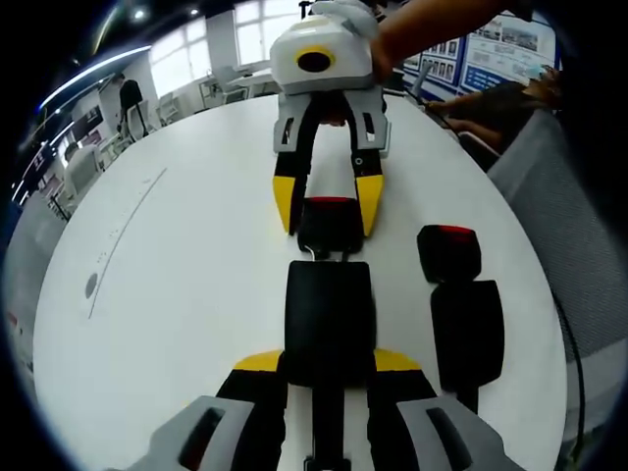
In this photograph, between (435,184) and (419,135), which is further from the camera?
(419,135)

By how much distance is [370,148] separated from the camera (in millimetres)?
144

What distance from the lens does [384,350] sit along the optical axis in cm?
9.8

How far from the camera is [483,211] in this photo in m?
0.20

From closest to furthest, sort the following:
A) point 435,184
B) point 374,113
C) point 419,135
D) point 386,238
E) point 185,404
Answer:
point 185,404 → point 374,113 → point 386,238 → point 435,184 → point 419,135

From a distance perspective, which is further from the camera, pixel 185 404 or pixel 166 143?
pixel 166 143

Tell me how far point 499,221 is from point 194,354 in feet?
1.12

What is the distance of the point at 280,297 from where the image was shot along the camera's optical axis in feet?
0.48

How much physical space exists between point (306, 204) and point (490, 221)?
21.2 centimetres

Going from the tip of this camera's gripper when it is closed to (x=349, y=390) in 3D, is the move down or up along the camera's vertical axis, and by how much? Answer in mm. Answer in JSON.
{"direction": "down", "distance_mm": 29}

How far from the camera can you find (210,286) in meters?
0.15

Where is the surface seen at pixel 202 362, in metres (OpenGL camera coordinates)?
(-0.088, -0.082, -0.117)

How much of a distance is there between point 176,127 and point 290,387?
2.609ft

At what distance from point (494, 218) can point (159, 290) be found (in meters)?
0.38

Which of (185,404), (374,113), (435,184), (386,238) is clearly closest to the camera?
(185,404)

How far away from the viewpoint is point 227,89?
4.661 feet

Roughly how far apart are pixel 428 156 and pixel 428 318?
0.807 feet

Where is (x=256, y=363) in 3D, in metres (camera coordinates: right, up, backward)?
(-0.032, -0.055, -0.087)

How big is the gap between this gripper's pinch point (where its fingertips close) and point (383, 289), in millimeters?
60

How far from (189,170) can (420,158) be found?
14.08 inches

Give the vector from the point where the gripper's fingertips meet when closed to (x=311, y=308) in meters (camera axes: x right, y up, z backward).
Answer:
(-0.009, 0.029, 0.012)

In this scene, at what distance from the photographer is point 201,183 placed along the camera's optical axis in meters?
0.24

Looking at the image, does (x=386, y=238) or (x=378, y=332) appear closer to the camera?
(x=378, y=332)

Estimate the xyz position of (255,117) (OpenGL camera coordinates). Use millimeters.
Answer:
(-155, 306, -389)

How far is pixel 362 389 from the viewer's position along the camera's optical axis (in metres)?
0.11

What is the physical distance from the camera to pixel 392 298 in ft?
0.47

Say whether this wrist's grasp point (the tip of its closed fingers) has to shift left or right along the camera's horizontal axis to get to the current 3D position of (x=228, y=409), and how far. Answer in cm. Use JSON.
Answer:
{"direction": "left", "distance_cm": 3.7}
